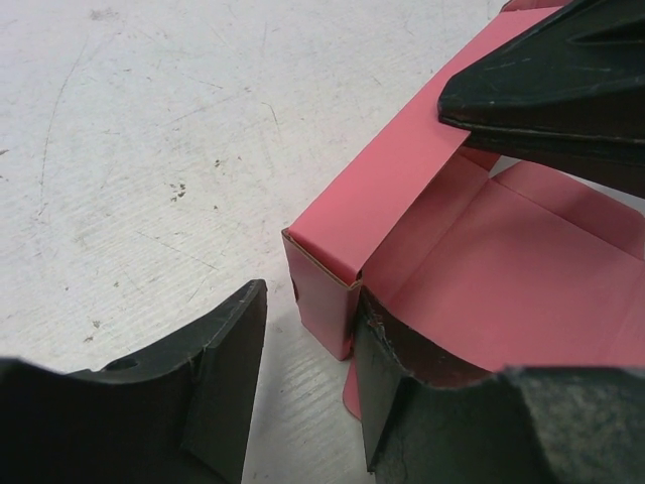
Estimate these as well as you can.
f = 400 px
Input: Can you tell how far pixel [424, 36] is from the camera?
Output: about 26.1 centimetres
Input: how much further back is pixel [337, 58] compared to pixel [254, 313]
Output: about 12.6 centimetres
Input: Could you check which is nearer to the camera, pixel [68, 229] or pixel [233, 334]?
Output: pixel [233, 334]
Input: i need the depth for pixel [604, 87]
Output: about 8.7 centimetres
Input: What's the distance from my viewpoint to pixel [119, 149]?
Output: about 22.1 centimetres
